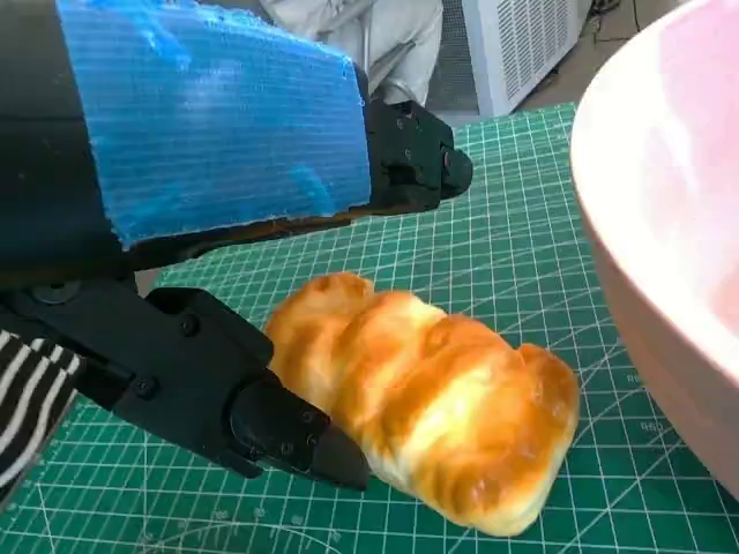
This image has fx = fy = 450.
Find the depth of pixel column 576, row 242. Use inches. 8in
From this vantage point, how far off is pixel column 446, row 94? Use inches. 60in
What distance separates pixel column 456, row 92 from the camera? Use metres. 1.50m
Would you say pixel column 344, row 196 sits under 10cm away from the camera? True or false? true
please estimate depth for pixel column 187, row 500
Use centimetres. 18cm
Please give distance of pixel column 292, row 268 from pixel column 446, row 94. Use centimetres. 143cm
